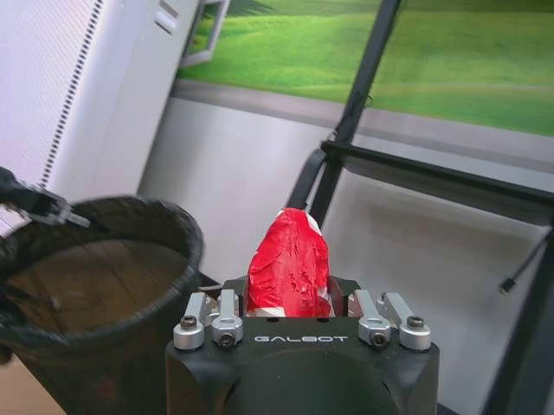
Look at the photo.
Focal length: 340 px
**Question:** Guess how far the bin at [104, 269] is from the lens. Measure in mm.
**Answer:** 463 mm.

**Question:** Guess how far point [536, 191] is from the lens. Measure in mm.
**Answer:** 538 mm.

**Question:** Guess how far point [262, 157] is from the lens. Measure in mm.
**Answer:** 1187 mm.

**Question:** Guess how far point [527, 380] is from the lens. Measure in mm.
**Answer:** 524 mm.

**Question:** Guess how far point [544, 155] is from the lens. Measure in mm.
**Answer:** 774 mm.

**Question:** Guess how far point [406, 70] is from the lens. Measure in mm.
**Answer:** 961 mm.

